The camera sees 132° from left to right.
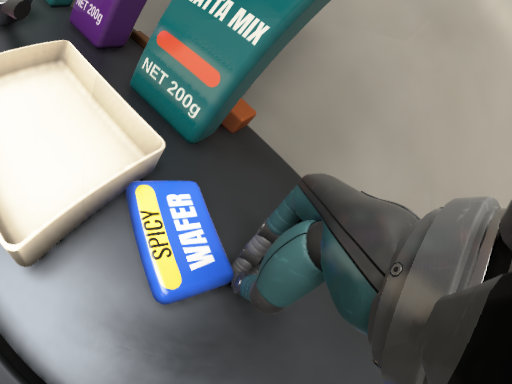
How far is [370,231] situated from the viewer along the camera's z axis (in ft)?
0.204

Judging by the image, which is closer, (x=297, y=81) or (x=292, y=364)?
(x=292, y=364)

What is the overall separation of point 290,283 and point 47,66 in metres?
0.312

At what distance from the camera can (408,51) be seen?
0.831 feet

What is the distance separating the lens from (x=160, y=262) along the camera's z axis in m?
0.125

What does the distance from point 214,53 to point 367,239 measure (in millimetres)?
187

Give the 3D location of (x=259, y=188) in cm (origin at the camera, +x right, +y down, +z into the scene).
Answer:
(0.4, -0.4, 27.0)

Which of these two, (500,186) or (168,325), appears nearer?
(168,325)

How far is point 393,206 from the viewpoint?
0.069 meters

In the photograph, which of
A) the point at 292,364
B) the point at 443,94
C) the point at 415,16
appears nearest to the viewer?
the point at 292,364

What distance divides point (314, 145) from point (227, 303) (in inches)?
12.81

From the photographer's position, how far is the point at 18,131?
0.099 m

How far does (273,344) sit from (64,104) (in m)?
0.287

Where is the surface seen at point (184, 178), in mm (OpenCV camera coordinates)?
(-67, -13, 202)

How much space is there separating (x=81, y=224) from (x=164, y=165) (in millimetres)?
97

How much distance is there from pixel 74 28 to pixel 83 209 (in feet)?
1.144

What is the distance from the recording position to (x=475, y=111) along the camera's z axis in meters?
0.244

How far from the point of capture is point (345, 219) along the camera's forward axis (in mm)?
73

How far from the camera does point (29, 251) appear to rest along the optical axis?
2.67 inches

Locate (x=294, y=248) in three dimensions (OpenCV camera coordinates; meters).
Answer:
(0.016, 0.023, 0.088)

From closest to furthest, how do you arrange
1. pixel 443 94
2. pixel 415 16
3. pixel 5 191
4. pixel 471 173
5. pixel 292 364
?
pixel 5 191 → pixel 292 364 → pixel 415 16 → pixel 443 94 → pixel 471 173

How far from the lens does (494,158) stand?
0.848 ft

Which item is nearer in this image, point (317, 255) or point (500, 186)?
point (317, 255)
